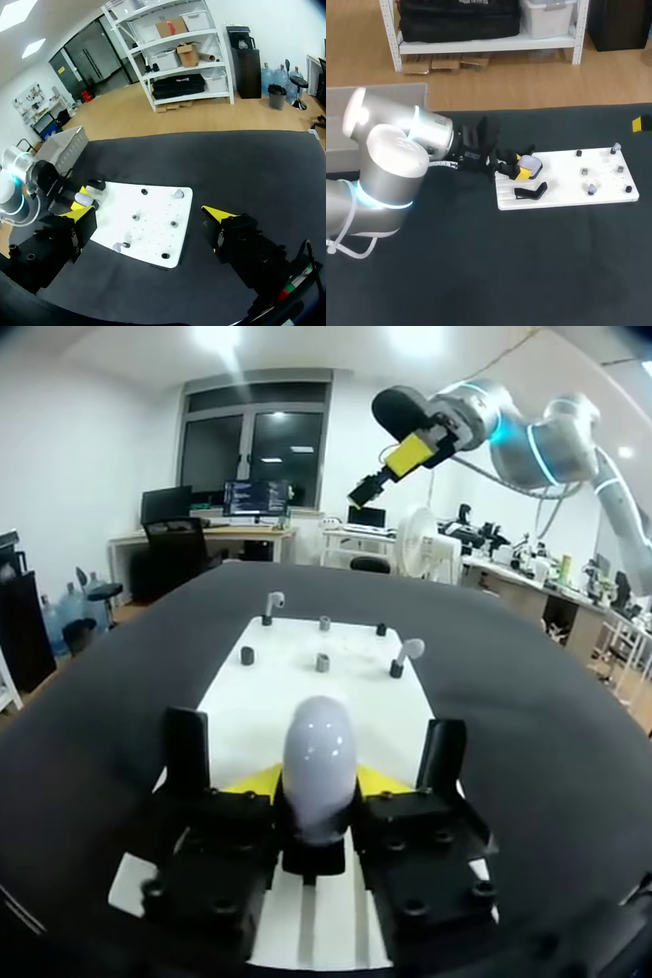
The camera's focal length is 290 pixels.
<question>How far does the earbud case at (318,748) lie from the point of view of this shot?</question>
<answer>Somewhere near 82 millimetres.</answer>
<question>Please compute the straight-line distance between the surface at (428,683) and the earbud case at (318,748).</question>
<answer>Best guess: 176 millimetres.</answer>
<question>Depth reading at the surface at (140,505)?</question>
<answer>It's roughly 2179 millimetres from the lens.</answer>
